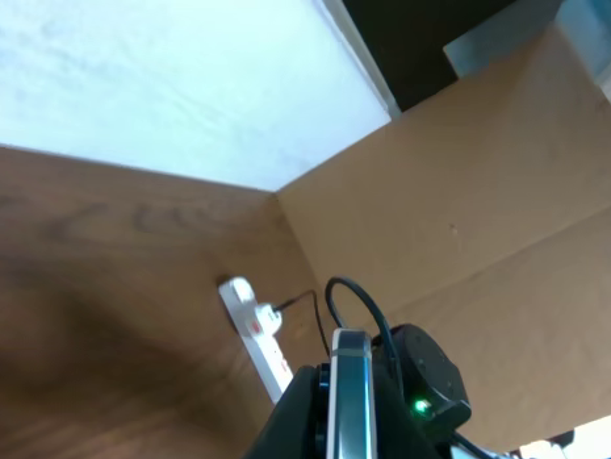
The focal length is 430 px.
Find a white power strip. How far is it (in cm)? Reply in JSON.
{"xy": [258, 321], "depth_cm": 65.0}
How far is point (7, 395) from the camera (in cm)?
34.5
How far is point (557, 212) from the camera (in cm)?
91.3
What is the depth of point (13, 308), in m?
0.383
